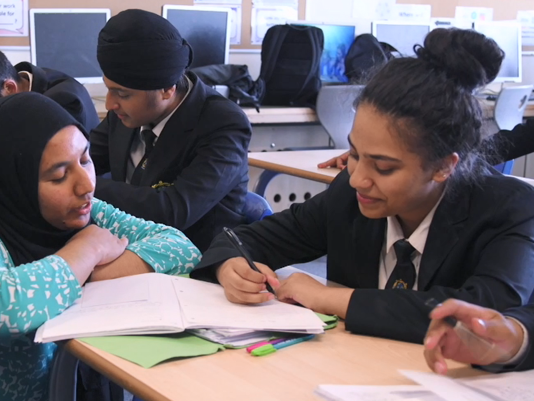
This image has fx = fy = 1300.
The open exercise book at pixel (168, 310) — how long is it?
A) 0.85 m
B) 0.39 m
B)
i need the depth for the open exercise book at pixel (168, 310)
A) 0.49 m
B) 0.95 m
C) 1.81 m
C)
